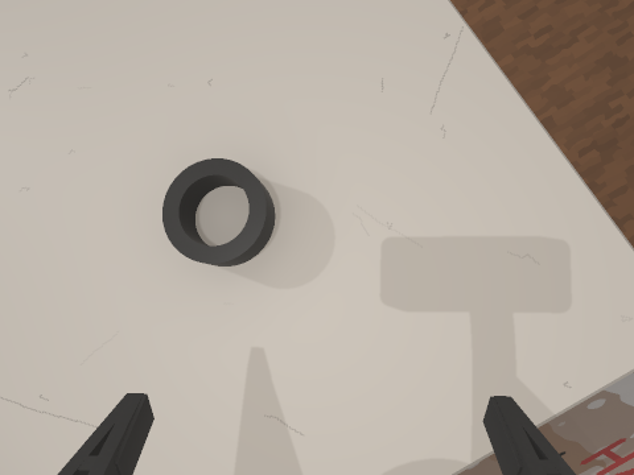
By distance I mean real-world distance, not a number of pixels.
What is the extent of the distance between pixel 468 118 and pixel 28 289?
0.756 ft

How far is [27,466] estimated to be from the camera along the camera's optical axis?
20.2 centimetres

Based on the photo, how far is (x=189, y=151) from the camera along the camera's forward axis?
0.703ft

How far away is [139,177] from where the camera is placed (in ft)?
0.706

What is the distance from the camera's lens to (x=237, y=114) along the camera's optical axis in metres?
0.214

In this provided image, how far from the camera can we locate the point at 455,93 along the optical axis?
0.204 m

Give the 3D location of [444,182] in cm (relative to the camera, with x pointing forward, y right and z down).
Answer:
(19.8, 5.9, -2.6)

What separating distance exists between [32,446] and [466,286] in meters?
0.216

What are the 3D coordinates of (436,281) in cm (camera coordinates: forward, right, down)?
(19.3, 5.4, 2.0)

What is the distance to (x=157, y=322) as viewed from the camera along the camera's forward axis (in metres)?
0.204

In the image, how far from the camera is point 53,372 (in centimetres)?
20.6

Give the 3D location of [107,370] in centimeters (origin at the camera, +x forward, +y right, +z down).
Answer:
(20.4, -9.9, 6.3)

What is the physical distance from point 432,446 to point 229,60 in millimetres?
207

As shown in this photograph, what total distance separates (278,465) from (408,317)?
0.087 m

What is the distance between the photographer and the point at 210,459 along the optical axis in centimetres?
19.3

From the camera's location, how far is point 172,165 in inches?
8.43

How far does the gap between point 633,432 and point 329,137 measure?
215 mm
